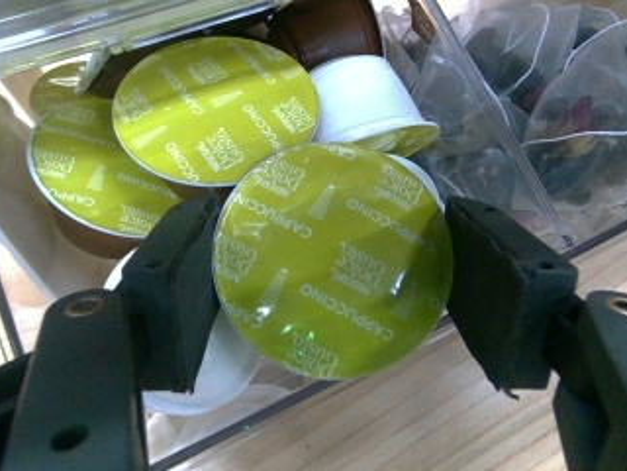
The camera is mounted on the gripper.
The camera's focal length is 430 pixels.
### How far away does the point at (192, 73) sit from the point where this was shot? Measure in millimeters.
112 mm

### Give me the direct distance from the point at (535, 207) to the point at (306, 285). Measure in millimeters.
96 mm

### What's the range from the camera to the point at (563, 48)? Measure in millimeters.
170 mm

